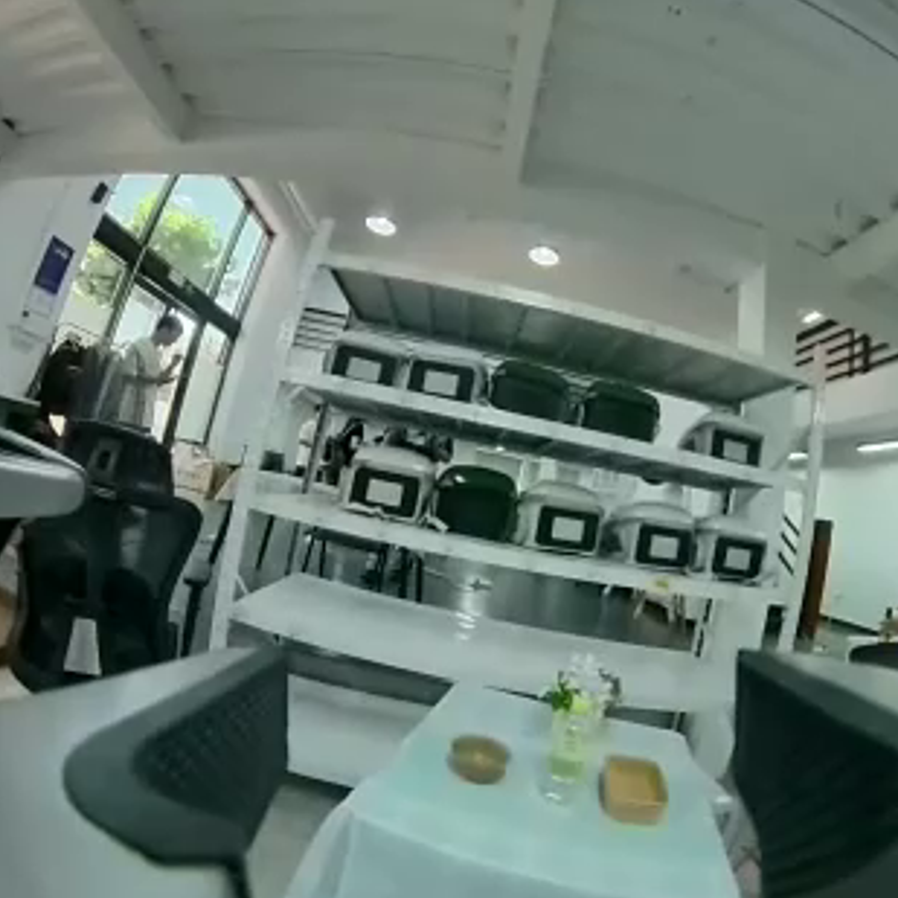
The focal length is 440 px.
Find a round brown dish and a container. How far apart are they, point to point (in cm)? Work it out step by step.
Round brown dish: pixel (483, 759), depth: about 70.6 cm
Container: pixel (611, 408), depth: about 153.0 cm
Gap in the image plane: about 82.2 cm
Depth gap = 153.0 - 70.6 = 82.4 cm
Distance = sqrt(gap in the image plane^2 + depth gap^2) = sqrt(82.2^2 + 82.4^2) = 116.4 cm
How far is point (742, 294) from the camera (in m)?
2.173
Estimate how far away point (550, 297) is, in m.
1.387
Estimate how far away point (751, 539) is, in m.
1.528
